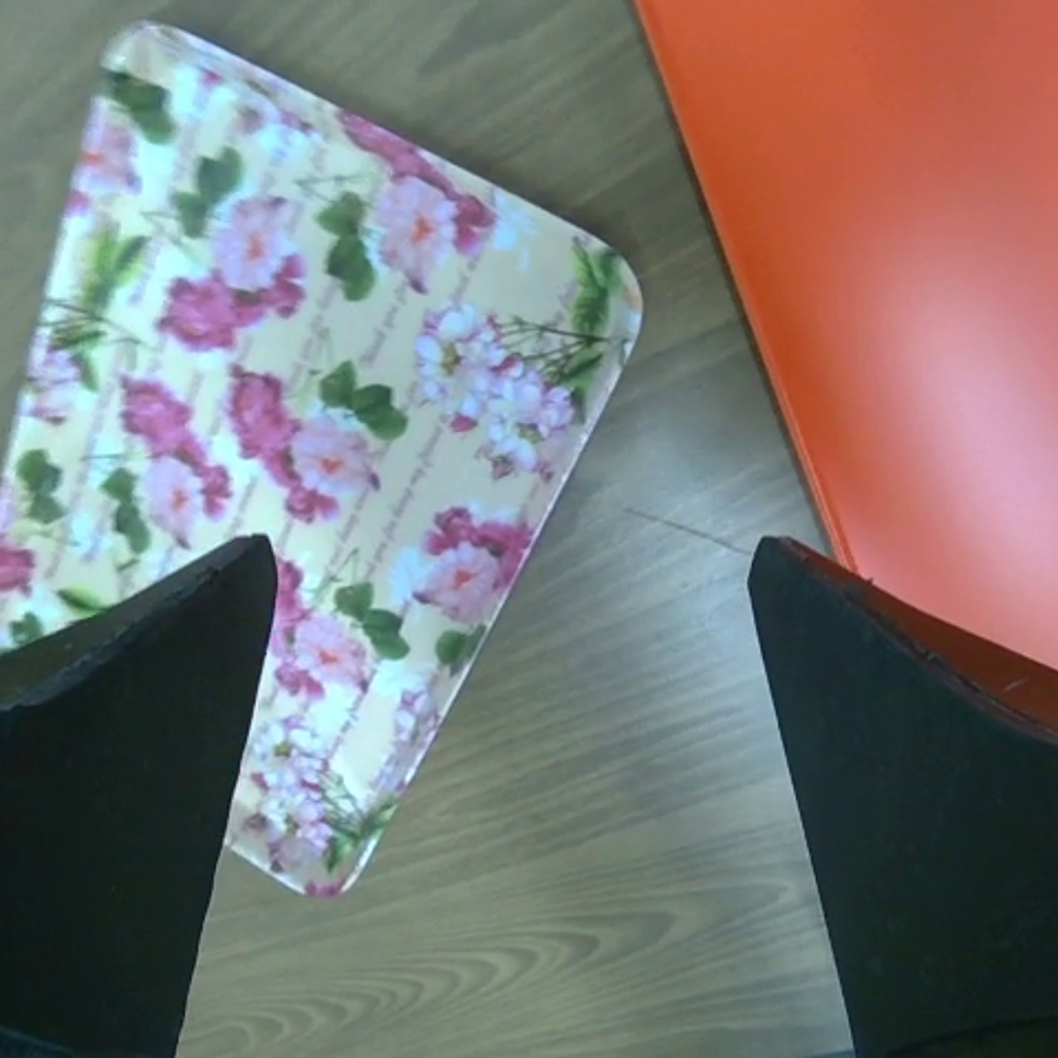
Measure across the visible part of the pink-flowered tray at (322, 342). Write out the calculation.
Actual span ≈ 21.7 cm
Edges: (31, 352), (508, 594)
Span in pixels = √((508 − 31)² + (594 − 352)²) = 535 px
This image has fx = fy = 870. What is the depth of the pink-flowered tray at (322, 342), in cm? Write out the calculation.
Depth = focal length × actual span ÷ span in pixels = 870 × 21.7 ÷ 535 = 35.3 cm
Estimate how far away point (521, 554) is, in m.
0.31
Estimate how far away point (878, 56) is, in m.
0.25
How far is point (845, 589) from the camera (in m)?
0.11
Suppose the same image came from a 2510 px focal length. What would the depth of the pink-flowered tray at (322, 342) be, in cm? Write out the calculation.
Depth = focal length × actual span ÷ span in pixels = 2510 × 21.7 ÷ 535 = 101.8 cm
